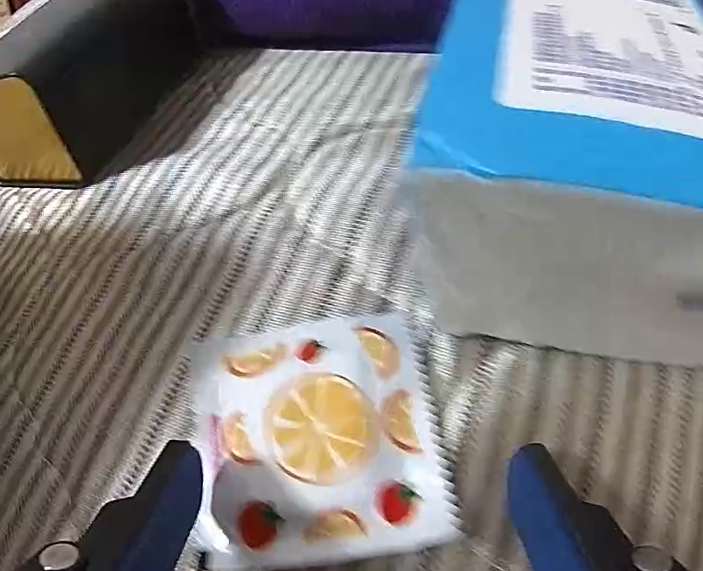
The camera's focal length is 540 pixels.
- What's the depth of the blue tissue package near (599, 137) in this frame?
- ~9.5 centimetres
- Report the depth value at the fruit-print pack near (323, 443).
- ~12.7 centimetres
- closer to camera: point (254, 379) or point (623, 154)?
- point (623, 154)
